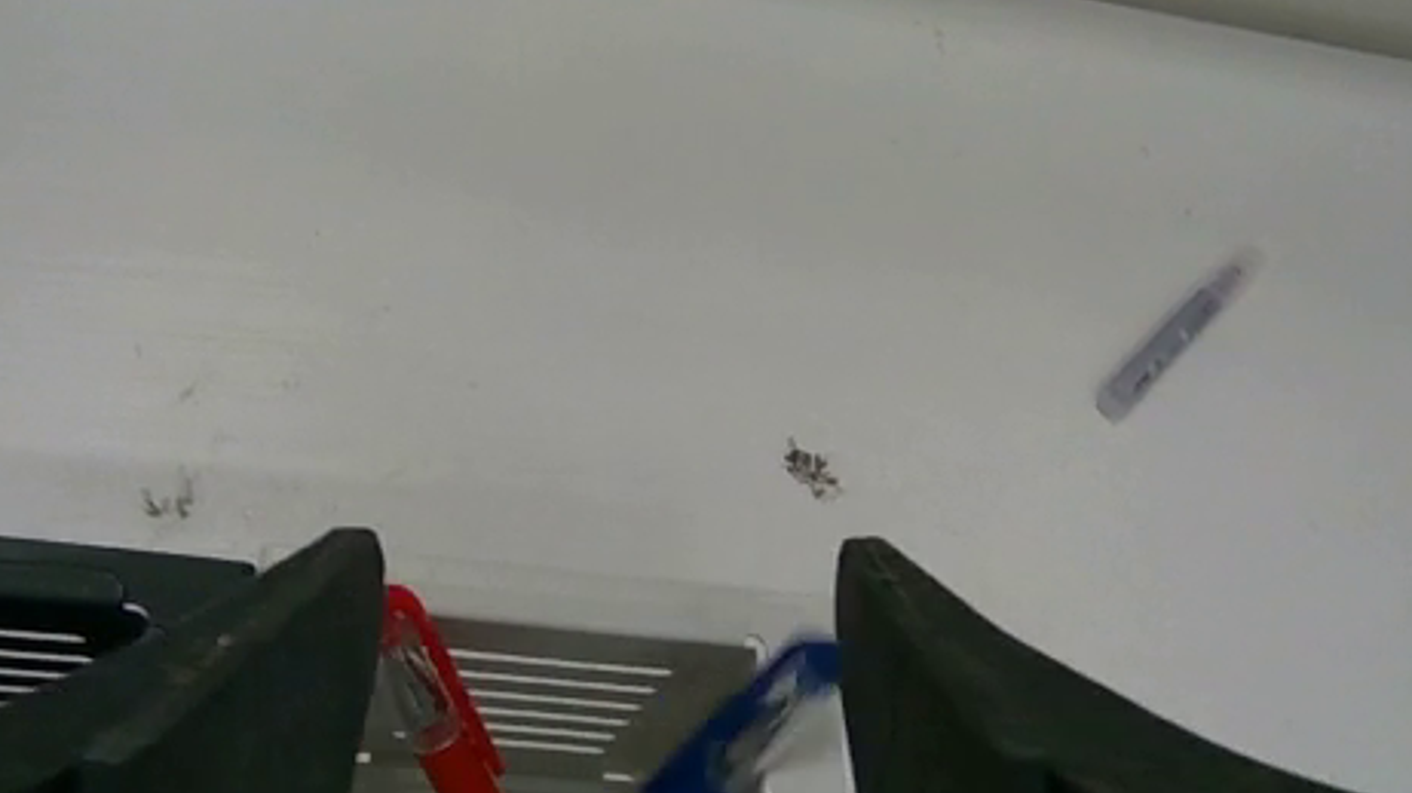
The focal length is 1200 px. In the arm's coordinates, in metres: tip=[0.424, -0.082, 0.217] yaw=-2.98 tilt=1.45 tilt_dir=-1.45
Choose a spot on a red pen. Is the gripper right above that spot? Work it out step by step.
Red pen: at (451, 739)
Spot straight below the gripper: (492, 757)
Error right in the picture ≈ -0.008 m
Error up in the picture ≈ 0.000 m
Picture right, in the arm's axes = (cos(yaw), sin(yaw)) = (cos(-2.98), sin(-2.98)) = (-0.987, -0.161)
Picture up, in the arm's axes = (-sin(yaw), cos(yaw)) = (0.161, -0.987)
Move = error right × picture right + error up × picture up = -0.008 × (-0.987, -0.161) + 0.000 × (0.161, -0.987) = (0.008, 0.001) m
Target = tip + move = (0.424, -0.082) + (0.008, 0.001) = (0.432, -0.081) m
Length of the move = √(0.008² + 0.001²) = 0.008 m
Lined up (within 0.02 m)? 0.008 < 0.02, so yes
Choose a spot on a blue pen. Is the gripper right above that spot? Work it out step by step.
Blue pen: at (715, 760)
Spot straight below the gripper: (492, 757)
Error right in the picture ≈ 0.036 m
Error up in the picture ≈ -0.005 m
Picture right, in the arm's axes = (cos(yaw), sin(yaw)) = (cos(-2.98), sin(-2.98)) = (-0.987, -0.161)
Picture up, in the arm's axes = (-sin(yaw), cos(yaw)) = (0.161, -0.987)
Move = error right × picture right + error up × picture up = 0.036 × (-0.987, -0.161) + (-0.005) × (0.161, -0.987) = (-0.036, -0.001) m
Target = tip + move = (0.424, -0.082) + (-0.036, -0.001) = (0.388, -0.083) m
Length of the move = √((-0.036)² + (-0.001)²) = 0.036 m
Lined up (within 0.02 m)? 0.036 ≥ 0.02, so no
